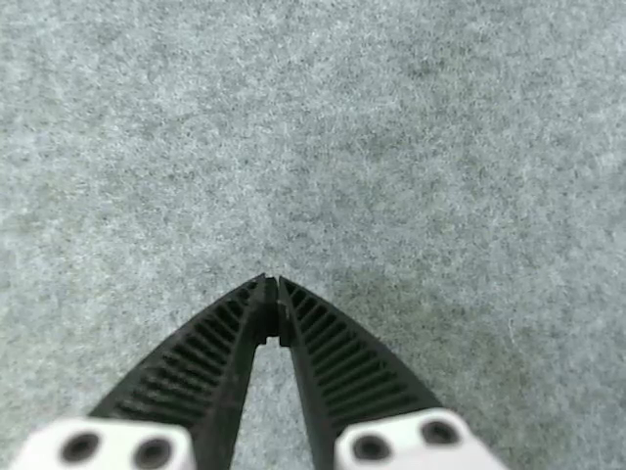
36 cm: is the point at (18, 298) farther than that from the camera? No
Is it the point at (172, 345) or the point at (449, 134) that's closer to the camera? The point at (172, 345)
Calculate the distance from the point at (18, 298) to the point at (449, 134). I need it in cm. 15 cm
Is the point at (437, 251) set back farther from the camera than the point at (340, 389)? Yes
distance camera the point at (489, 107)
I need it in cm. 15 cm
